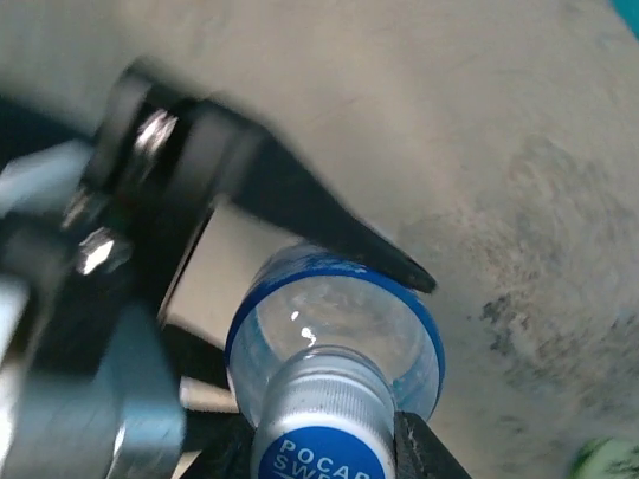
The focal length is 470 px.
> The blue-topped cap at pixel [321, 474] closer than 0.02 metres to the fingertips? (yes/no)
Yes
